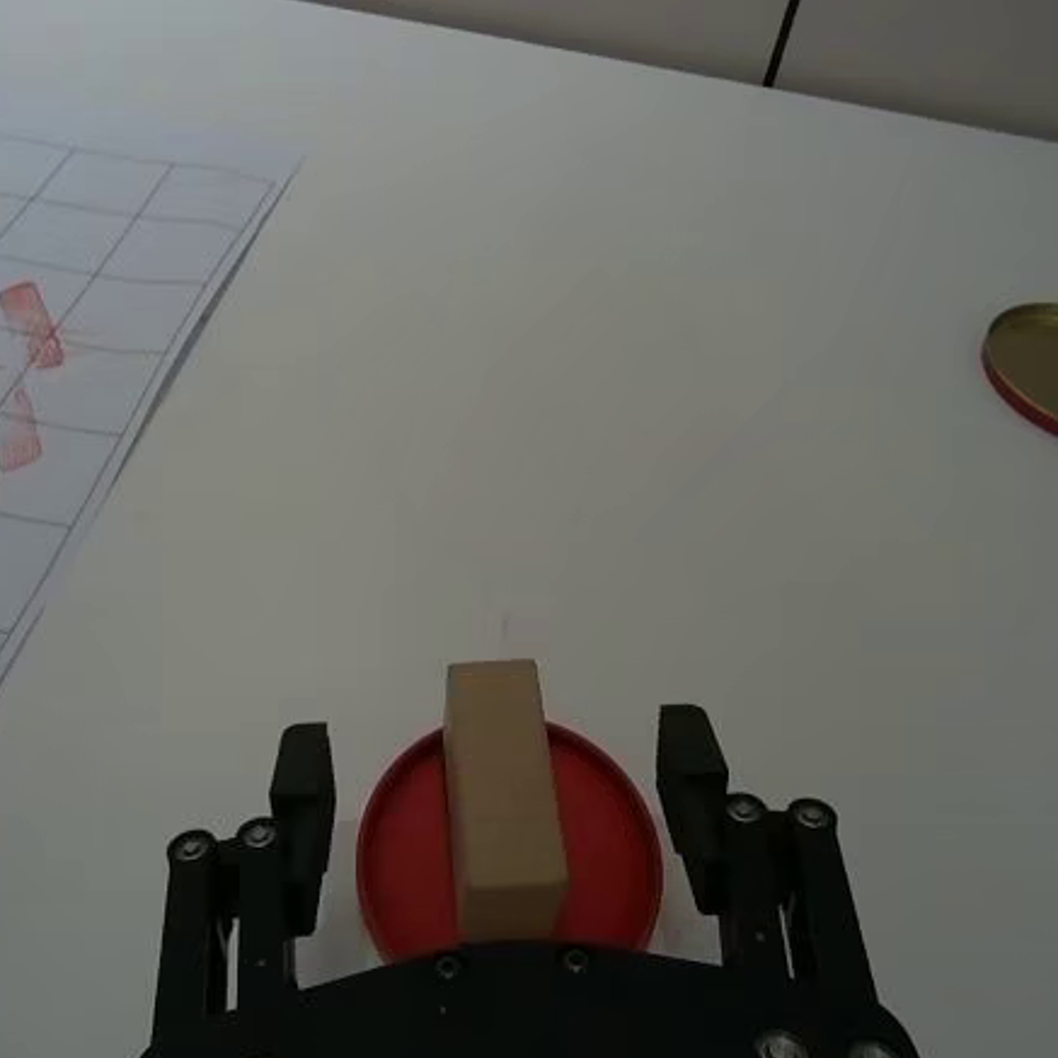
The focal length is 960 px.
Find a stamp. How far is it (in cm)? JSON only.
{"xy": [497, 802], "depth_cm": 16.9}
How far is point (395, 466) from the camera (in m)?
0.274
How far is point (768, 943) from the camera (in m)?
0.130
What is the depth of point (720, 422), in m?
0.292
